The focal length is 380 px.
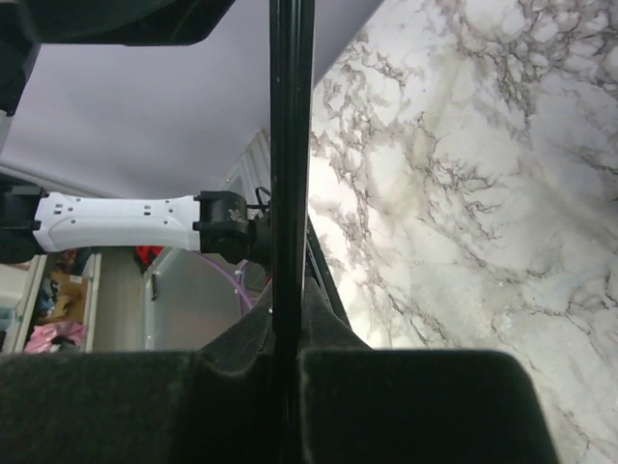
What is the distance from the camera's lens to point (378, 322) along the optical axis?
436 millimetres

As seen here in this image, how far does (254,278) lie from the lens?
0.650 metres

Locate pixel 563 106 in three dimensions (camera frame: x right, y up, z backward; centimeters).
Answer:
(23.6, 11.9, -35.1)

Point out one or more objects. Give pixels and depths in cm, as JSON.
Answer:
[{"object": "shaft", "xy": [291, 145], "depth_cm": 6.8}]

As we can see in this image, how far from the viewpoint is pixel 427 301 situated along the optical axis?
399mm

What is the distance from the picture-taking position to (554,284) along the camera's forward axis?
0.315 m

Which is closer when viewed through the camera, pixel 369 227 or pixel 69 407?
pixel 69 407

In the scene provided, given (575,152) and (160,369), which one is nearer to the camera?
(160,369)

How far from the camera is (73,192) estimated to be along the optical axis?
767mm

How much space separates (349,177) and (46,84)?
0.512m

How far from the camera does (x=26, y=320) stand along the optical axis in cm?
190.1

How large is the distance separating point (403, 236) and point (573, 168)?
179mm

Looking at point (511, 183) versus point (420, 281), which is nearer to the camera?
point (511, 183)

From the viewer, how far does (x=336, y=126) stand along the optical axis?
60.3 centimetres

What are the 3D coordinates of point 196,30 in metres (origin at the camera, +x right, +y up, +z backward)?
(-0.073, 0.129, -0.239)

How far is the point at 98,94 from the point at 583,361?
75.4 cm

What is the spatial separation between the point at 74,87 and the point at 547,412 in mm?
768

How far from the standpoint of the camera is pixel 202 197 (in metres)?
0.516
